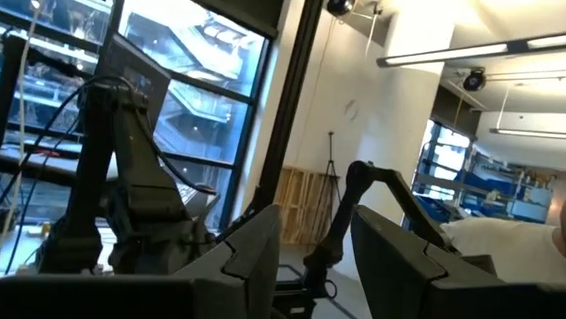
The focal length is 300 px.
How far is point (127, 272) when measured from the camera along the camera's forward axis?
339 mm

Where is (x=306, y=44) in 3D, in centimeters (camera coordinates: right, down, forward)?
(5.3, -26.6, 69.5)

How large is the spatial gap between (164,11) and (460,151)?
15.892 feet

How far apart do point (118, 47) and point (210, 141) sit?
8.037ft

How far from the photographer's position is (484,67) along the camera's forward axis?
14.668 ft

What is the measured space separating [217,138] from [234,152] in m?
0.274

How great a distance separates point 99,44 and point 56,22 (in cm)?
33.3

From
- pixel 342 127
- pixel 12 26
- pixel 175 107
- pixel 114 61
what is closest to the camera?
pixel 114 61

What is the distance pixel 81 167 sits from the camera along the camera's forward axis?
1.625 ft

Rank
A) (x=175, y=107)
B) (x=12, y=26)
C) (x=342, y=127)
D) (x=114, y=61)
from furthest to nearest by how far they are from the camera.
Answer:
1. (x=342, y=127)
2. (x=175, y=107)
3. (x=12, y=26)
4. (x=114, y=61)

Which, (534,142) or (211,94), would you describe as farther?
(534,142)

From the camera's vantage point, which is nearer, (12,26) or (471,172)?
(12,26)

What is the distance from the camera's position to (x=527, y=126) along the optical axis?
4725 millimetres

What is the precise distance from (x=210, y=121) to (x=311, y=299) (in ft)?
9.485

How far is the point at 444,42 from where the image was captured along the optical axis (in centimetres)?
314.5

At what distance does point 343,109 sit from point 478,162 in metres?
2.842

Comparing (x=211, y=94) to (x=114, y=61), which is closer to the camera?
(x=114, y=61)

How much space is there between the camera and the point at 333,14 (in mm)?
3227

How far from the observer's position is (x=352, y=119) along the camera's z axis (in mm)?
3689

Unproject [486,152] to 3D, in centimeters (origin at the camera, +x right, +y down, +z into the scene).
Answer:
(347.3, -11.8, 502.5)

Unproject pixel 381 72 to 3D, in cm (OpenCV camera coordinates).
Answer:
(115.6, -101.8, 352.5)

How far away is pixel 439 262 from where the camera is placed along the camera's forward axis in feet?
0.208

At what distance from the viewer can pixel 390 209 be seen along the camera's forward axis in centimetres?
334.0
